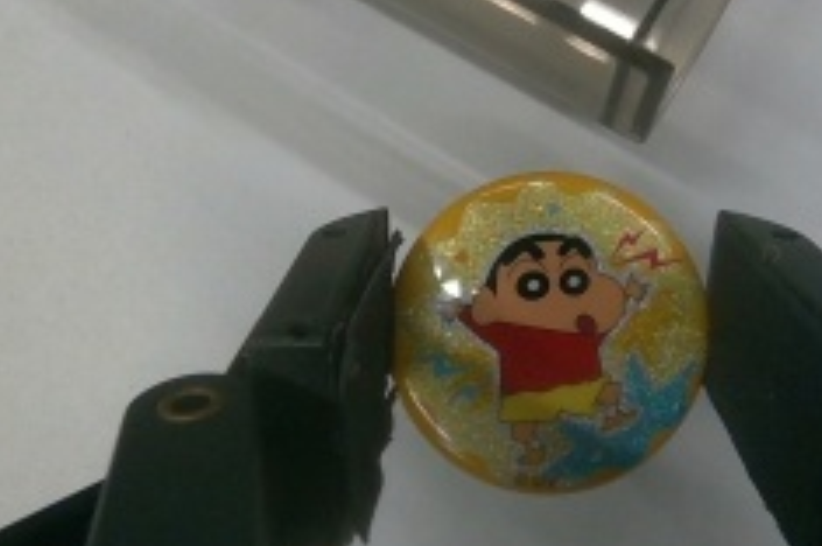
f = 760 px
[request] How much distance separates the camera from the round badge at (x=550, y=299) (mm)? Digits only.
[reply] 87
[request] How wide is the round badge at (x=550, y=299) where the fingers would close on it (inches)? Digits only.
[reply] 1.4
